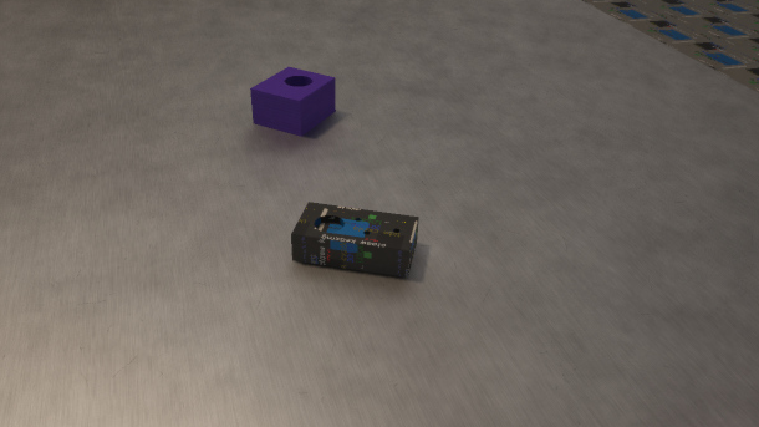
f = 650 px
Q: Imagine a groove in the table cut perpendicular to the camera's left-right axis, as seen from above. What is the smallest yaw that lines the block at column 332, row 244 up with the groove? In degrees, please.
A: 80 degrees
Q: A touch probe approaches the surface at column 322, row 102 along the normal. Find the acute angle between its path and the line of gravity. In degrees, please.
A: 90 degrees
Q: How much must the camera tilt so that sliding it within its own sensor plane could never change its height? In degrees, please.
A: 56 degrees
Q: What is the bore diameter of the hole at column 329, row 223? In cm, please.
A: 2.2 cm
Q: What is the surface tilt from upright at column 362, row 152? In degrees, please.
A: 90 degrees
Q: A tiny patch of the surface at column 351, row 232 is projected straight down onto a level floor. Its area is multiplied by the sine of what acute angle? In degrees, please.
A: 89 degrees
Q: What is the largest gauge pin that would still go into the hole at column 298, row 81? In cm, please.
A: 2.9 cm
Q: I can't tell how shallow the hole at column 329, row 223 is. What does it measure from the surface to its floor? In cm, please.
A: 0.6 cm
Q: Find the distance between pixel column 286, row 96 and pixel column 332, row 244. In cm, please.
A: 22.2 cm
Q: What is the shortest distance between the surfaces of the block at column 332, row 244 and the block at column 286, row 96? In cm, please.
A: 15.7 cm
